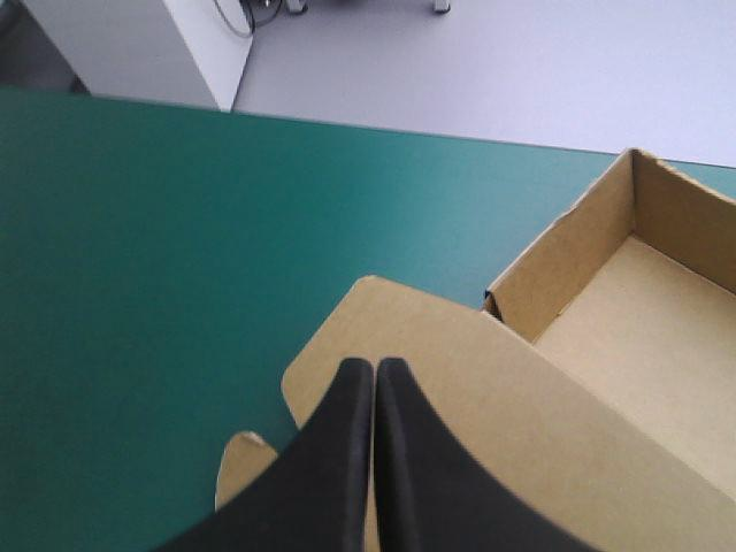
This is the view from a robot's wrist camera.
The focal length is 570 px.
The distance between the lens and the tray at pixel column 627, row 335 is fifty centimetres.
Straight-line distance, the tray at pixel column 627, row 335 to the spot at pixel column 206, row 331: thirty-nine centimetres.
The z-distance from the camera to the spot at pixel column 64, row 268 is sixty-four centimetres.
